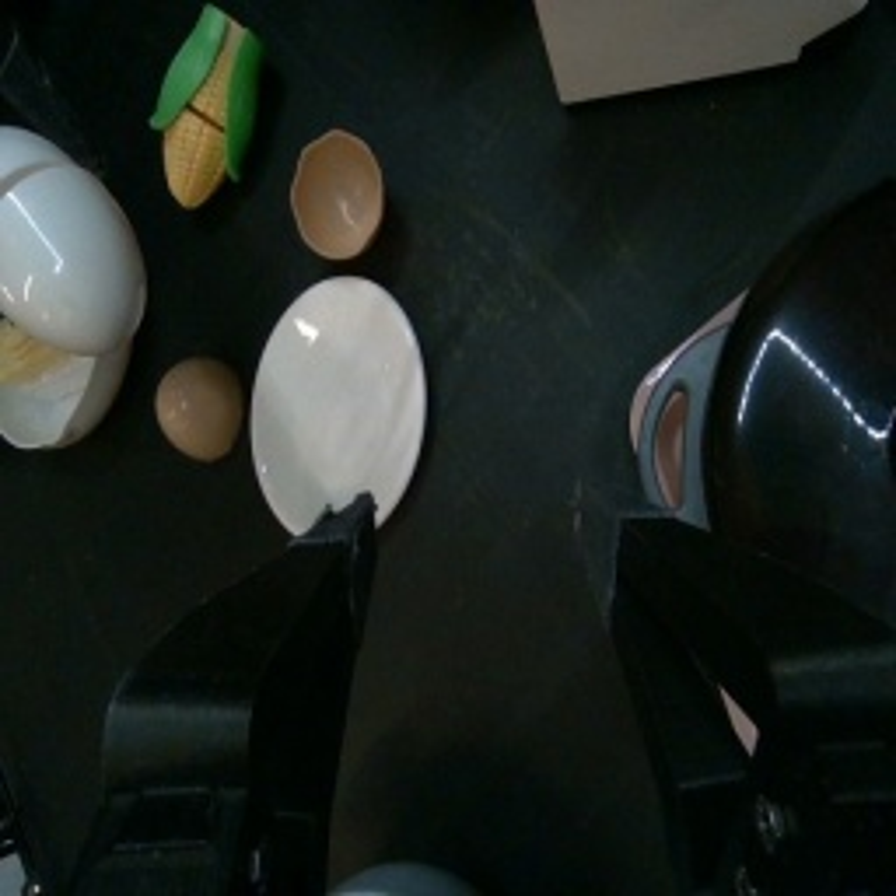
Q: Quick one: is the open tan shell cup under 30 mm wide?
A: No.
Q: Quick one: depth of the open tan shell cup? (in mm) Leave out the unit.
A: 267
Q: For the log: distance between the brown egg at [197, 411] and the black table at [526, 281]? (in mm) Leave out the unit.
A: 177
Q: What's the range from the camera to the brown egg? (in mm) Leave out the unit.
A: 288
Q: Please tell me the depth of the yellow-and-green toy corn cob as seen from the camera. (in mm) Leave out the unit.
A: 287
